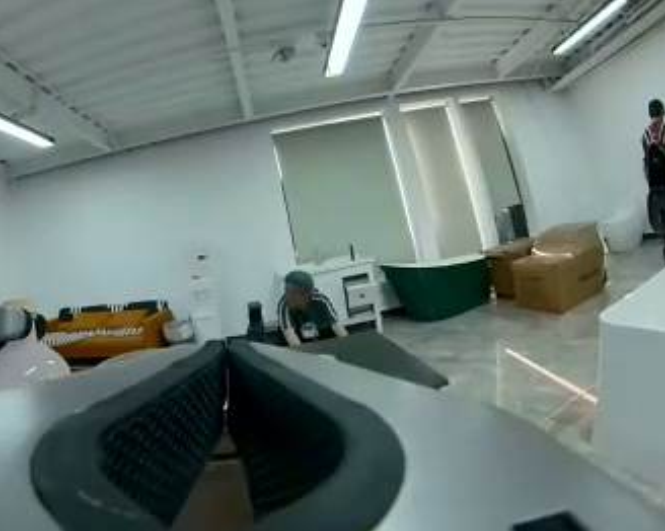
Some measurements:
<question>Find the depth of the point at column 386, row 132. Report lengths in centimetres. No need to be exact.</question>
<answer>Somewhere near 404 cm.</answer>
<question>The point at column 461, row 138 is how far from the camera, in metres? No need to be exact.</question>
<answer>Around 4.19 m.</answer>
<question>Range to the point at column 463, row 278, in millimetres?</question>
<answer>3535 mm or so.</answer>
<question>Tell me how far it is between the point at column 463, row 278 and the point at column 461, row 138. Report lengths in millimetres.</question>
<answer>~2010 mm</answer>
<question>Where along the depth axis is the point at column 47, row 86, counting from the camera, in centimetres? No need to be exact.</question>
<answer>The depth is 160 cm.</answer>
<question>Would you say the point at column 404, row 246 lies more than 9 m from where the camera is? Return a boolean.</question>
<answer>false</answer>
